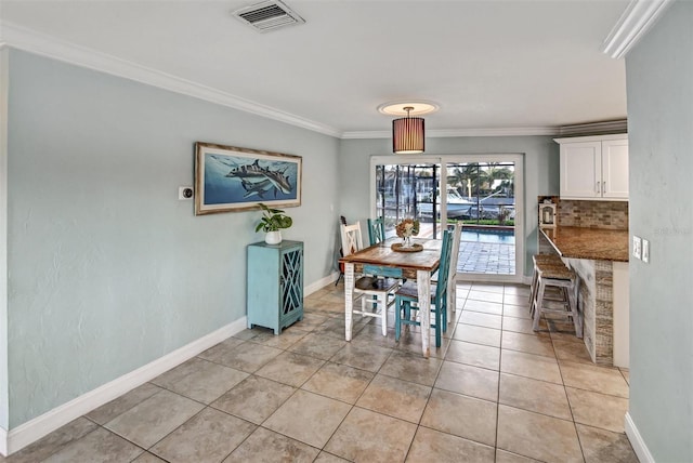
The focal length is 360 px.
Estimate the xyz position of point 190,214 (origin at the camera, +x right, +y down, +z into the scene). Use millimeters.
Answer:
(-1318, -141, 3074)

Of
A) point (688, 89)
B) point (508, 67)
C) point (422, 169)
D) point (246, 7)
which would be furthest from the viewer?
point (422, 169)

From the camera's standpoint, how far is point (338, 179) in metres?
5.72

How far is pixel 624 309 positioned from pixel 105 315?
150 inches

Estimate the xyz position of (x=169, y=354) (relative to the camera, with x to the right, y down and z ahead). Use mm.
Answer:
(-1423, 988, 2932)

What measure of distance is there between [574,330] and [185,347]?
12.0 feet

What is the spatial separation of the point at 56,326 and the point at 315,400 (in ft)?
5.48

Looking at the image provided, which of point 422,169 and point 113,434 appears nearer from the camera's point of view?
point 113,434

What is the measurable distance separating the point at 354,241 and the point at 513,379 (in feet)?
6.95

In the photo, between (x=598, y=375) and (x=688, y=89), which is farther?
(x=598, y=375)

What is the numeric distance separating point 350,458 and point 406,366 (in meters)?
1.11

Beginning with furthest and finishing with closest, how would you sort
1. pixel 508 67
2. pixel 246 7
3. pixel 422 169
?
1. pixel 422 169
2. pixel 508 67
3. pixel 246 7

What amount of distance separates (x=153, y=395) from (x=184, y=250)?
1.10 meters

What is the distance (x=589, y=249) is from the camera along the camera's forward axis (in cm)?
319

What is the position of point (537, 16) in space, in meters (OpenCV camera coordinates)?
(0.98, -1.10, 1.87)

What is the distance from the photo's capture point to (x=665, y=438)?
165 centimetres

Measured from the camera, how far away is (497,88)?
314cm

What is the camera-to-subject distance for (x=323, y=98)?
352 centimetres

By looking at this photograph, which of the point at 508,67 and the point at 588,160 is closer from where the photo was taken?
the point at 508,67

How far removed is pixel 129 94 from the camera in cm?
256

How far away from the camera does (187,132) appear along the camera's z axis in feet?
9.91

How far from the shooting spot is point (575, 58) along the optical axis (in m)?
2.44

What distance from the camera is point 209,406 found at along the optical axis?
241 centimetres
